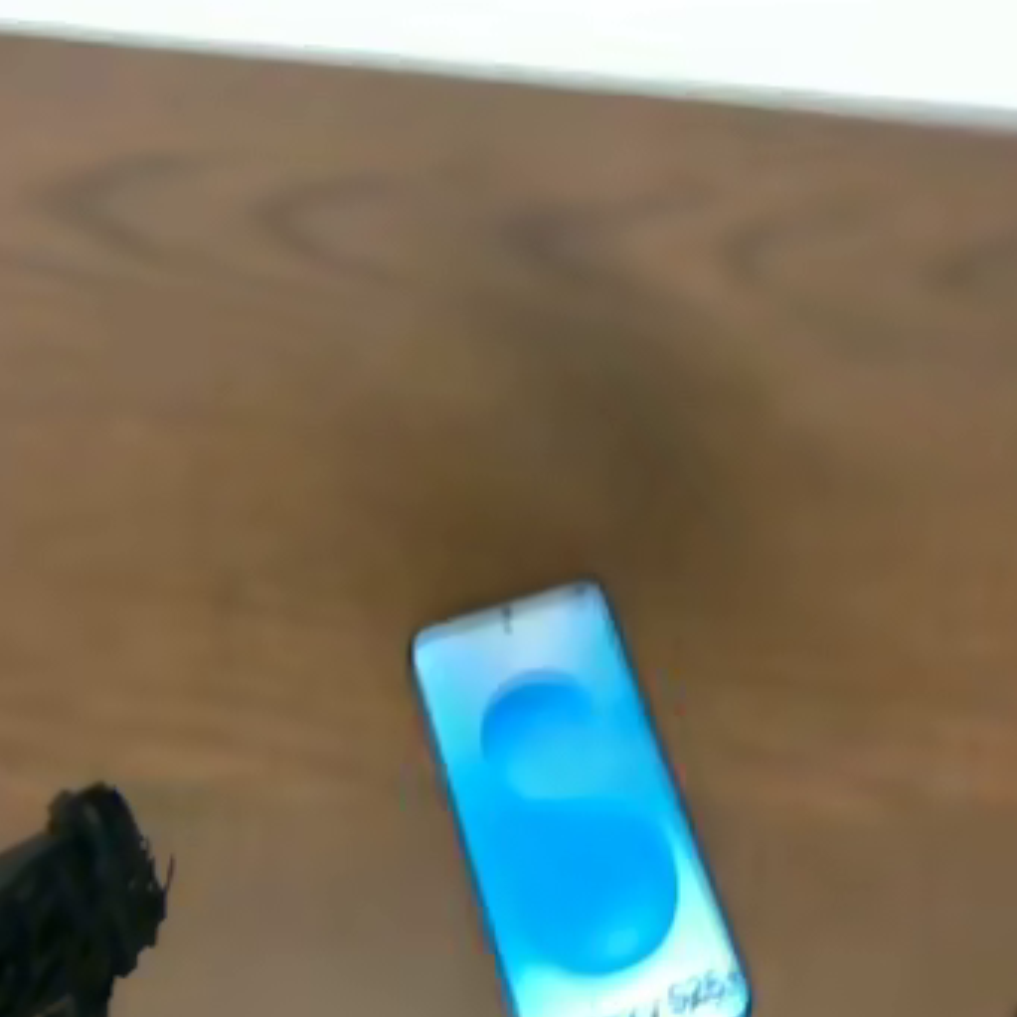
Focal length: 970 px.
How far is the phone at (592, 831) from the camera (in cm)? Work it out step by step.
Physical size ~ 7.2 cm
Edges: (473, 866), (681, 805)
Size in the image = sqrt((681 - 473)**2 + (866 - 805)**2) = 217 px
Depth = focal length * physical size / size in the image = 970 * 7.2 / 217 = 32.2 cm
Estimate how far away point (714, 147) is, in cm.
45.8
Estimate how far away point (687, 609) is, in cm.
36.5
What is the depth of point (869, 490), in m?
0.395
